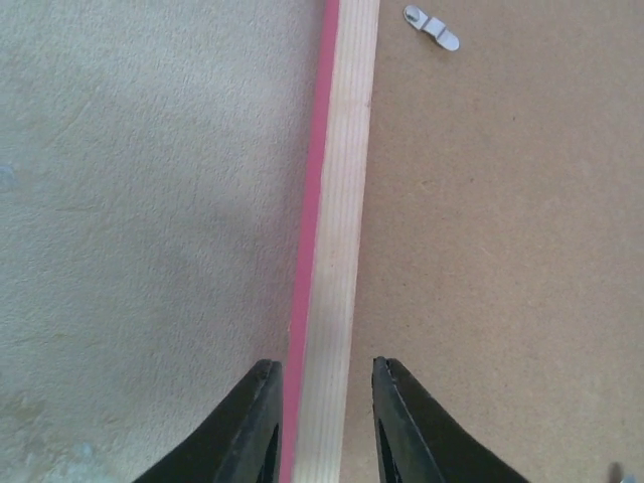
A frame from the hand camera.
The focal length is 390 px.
the point at 10,111 further than 6cm from cam
Yep
the point at 102,460 further than 14cm from cam
Nope
the point at 507,404 further than 30cm from cam
Nope
the point at 60,114 further than 6cm from cam
Yep
the point at 471,303 further than 6cm from cam
Yep
the point at 24,153 further than 17cm from cam
Nope
